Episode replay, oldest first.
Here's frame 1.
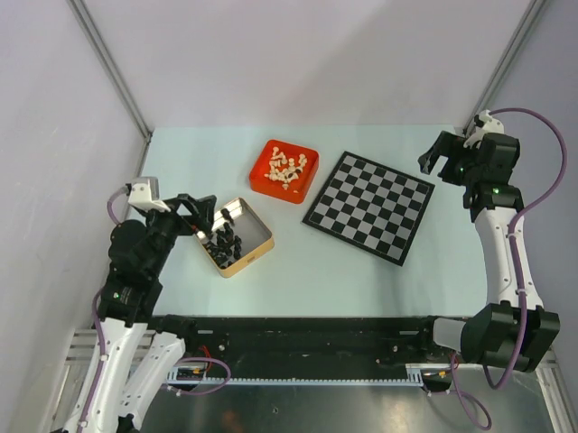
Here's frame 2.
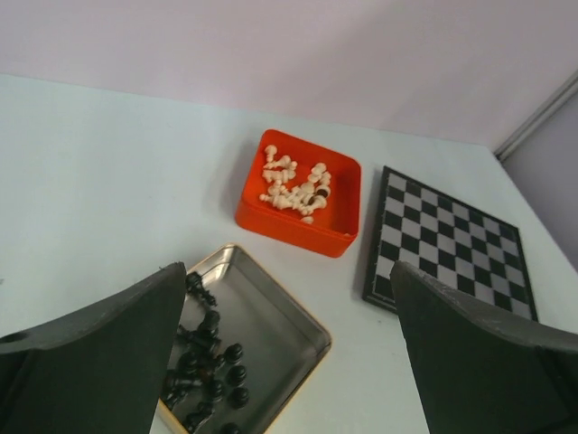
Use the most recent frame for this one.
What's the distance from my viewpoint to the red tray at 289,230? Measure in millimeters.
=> about 515 mm
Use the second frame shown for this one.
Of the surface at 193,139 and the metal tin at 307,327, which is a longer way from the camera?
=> the surface at 193,139
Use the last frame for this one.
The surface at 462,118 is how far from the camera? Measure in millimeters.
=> about 840 mm
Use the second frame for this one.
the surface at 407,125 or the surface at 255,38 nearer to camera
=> the surface at 255,38
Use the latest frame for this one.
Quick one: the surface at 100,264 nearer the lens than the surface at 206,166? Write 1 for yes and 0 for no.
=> 1
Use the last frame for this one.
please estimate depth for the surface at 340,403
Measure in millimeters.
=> about 427 mm
